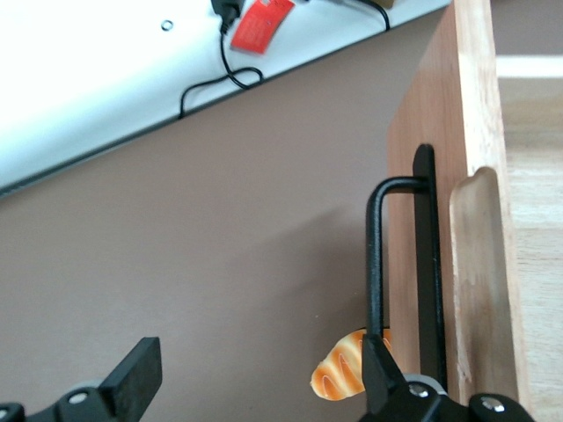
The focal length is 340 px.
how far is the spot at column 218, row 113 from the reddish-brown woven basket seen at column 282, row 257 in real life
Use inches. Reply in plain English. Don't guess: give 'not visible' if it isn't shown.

not visible

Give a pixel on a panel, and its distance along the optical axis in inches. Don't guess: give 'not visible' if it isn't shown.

column 439, row 132, 6.9 in

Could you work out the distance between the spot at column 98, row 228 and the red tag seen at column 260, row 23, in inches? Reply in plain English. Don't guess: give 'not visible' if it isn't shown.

approx 15.0 in

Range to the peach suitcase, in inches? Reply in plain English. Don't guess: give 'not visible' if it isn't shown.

not visible

